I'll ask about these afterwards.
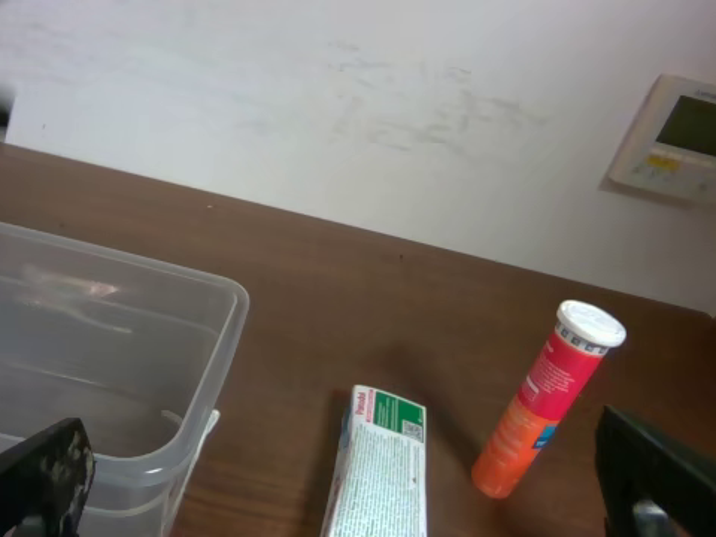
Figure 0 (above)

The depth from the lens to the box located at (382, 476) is 266 mm.
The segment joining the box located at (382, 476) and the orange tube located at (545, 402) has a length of 99 mm.
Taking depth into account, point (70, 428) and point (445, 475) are 284 mm apart.
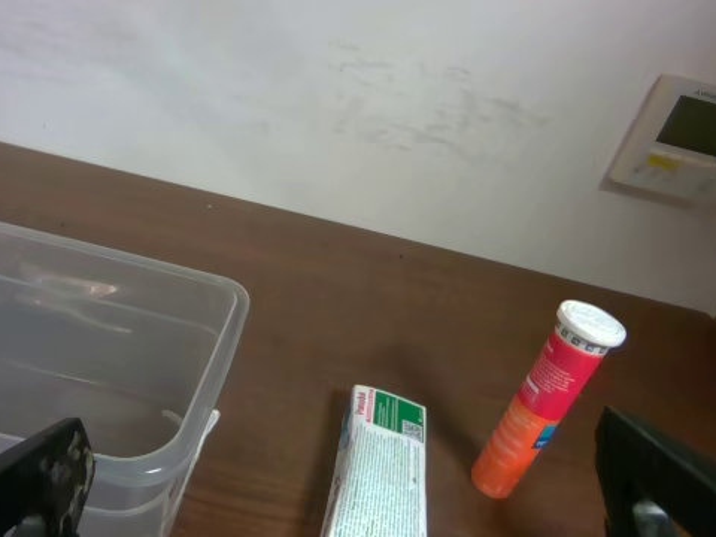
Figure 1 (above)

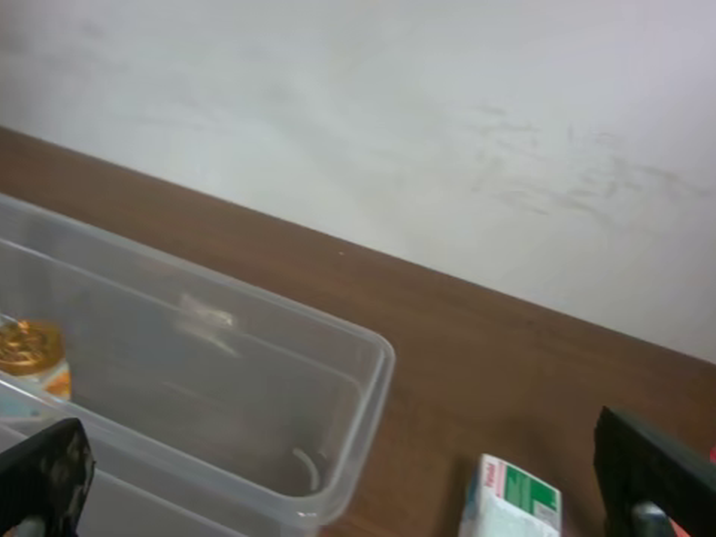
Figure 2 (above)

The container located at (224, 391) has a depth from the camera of 323 mm.
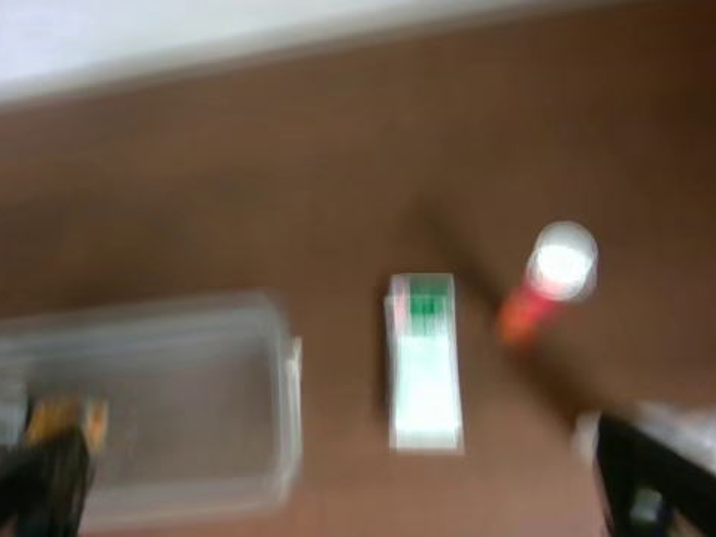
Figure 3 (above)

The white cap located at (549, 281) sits 294 mm from the camera.
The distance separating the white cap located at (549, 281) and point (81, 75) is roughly 577 mm.
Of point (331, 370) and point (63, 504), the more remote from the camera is point (331, 370).
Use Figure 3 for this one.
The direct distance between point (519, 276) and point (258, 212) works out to 255 mm.
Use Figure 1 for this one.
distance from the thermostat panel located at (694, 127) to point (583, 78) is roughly 139 mm
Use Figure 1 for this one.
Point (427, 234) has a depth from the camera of 641 mm.
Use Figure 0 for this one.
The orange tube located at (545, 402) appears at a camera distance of 276 mm.
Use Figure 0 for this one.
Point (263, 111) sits 564 mm from the camera.
